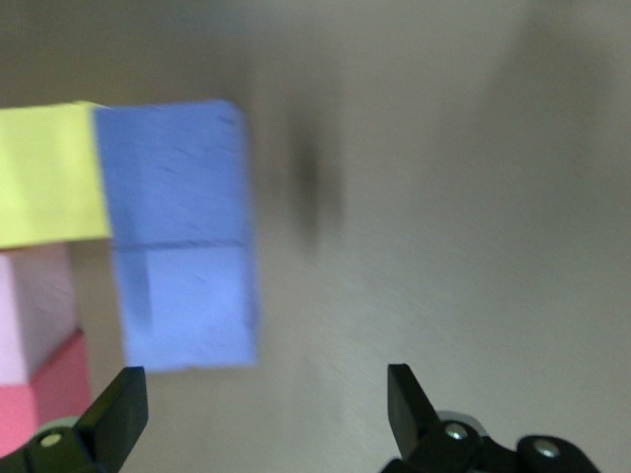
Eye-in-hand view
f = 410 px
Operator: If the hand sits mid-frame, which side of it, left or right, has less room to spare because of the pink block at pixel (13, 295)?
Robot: Left.
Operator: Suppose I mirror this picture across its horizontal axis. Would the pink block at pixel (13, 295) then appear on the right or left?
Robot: Left.
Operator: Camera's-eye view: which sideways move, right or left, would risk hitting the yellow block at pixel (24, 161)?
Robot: Left.
